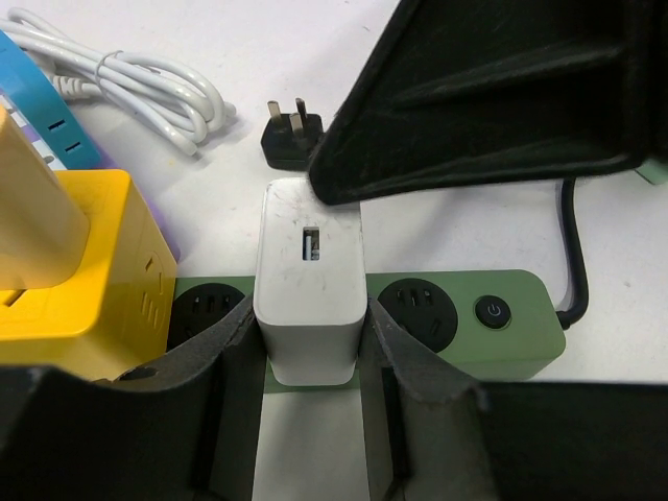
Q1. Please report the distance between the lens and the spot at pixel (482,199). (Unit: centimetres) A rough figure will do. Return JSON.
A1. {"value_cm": 26}

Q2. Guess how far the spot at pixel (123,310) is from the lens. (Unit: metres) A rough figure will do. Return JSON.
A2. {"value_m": 0.12}

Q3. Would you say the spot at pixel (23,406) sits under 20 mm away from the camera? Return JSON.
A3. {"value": false}

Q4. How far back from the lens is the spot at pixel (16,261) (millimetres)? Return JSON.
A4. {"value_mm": 97}

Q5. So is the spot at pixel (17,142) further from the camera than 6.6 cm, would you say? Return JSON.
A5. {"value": true}

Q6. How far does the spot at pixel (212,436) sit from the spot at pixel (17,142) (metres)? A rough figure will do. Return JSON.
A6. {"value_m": 0.08}

